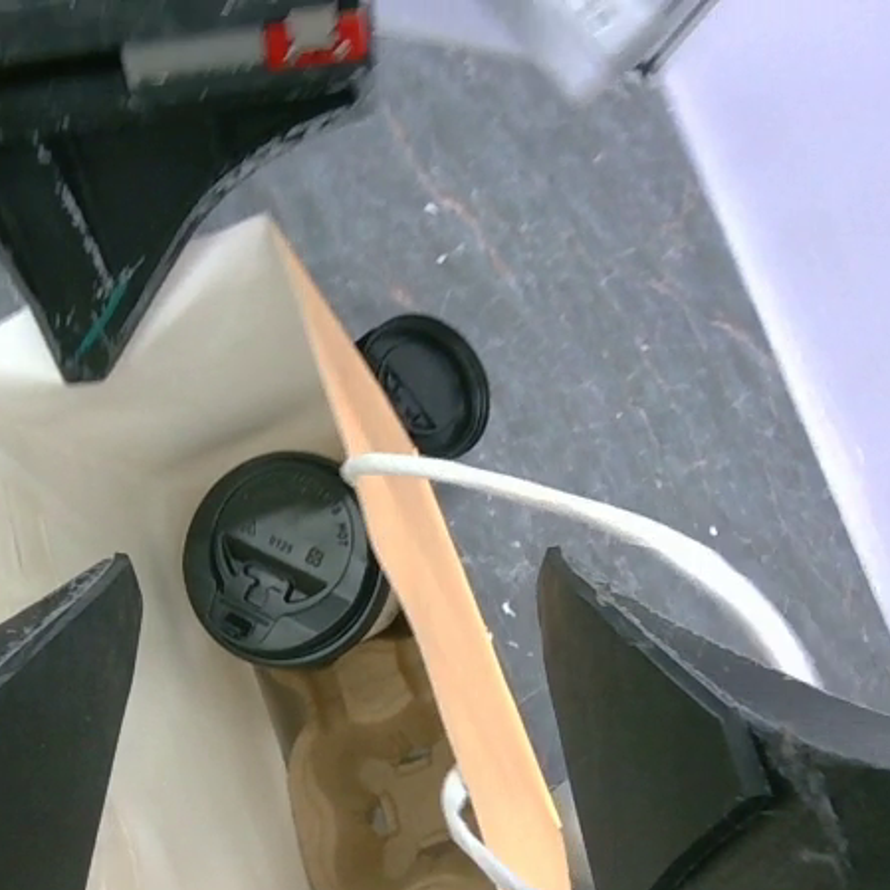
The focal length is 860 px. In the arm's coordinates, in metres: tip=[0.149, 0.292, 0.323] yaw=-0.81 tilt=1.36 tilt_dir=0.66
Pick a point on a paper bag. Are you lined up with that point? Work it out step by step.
Paper bag: at (74, 470)
Going straight down, the gripper lands at: (89, 776)
Gap right in the picture: about -0.037 m
Gap up in the picture: about 0.081 m
Picture right, in the arm's axes = (cos(yaw), sin(yaw)) = (cos(-0.81), sin(-0.81)) = (0.689, -0.724)
Picture up, in the arm's axes = (-sin(yaw), cos(yaw)) = (0.724, 0.689)
Move = gap right * picture right + gap up * picture up = -0.037 * (0.689, -0.724) + 0.081 * (0.724, 0.689) = (0.033, 0.083) m
Goal = tip + move = (0.149, 0.292) + (0.033, 0.083) = (0.182, 0.375) m
Length of the move = sqrt(0.033^2 + 0.083^2) = 0.089 m
Lined up (within 0.02 m)? 0.089 >= 0.02, so no
